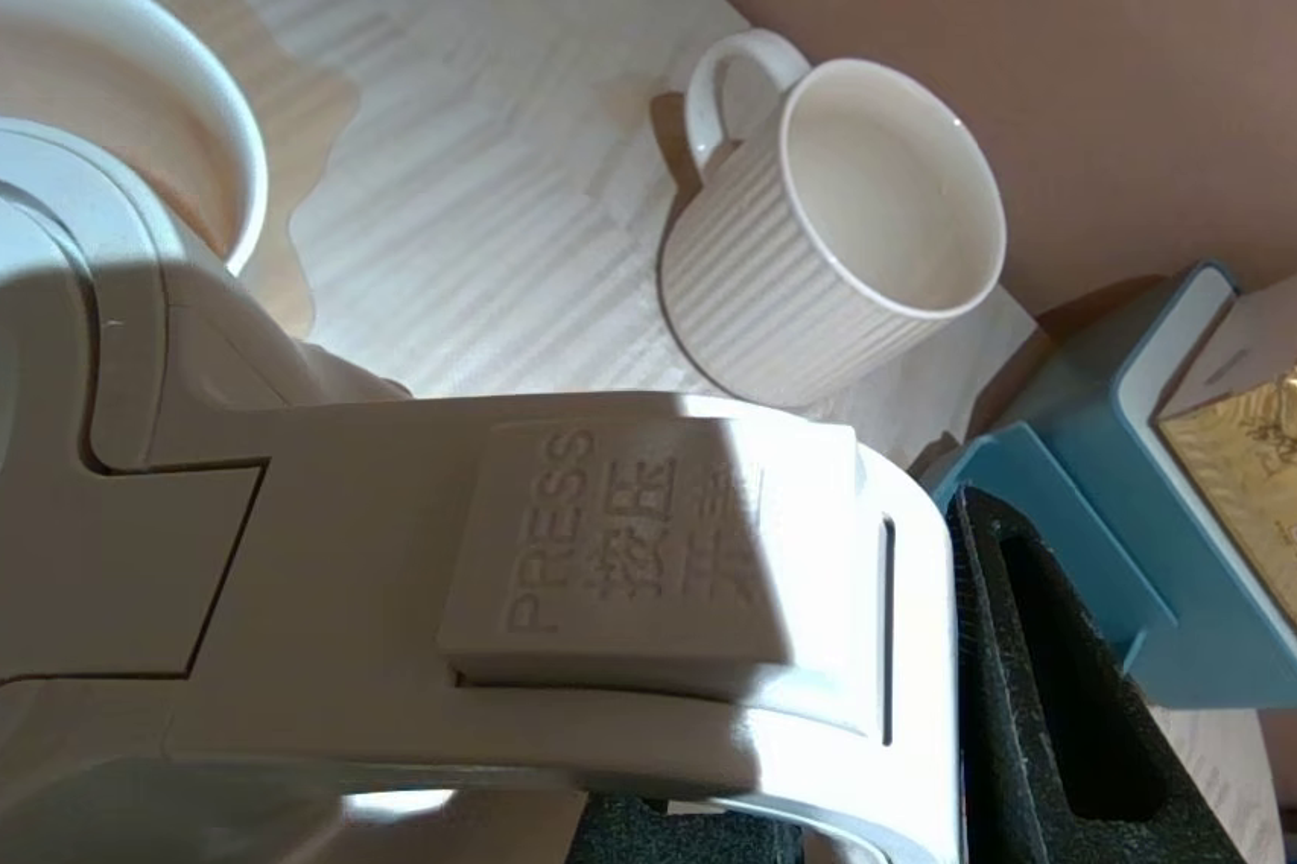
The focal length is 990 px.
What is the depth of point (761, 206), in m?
0.294
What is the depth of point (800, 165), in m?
0.349
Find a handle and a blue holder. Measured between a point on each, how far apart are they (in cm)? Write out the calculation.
Handle: pixel (786, 58), depth ≈ 32.1 cm
Blue holder: pixel (1077, 466), depth ≈ 38.5 cm
Difference in the image plane ≈ 17.1 cm
Depth difference = 38.5 - 32.1 = 6.4 cm
Total distance = √(difference in the image plane² + depth difference²) = √(17.1² + 6.4²) = 18.3 cm
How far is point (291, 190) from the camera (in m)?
0.291
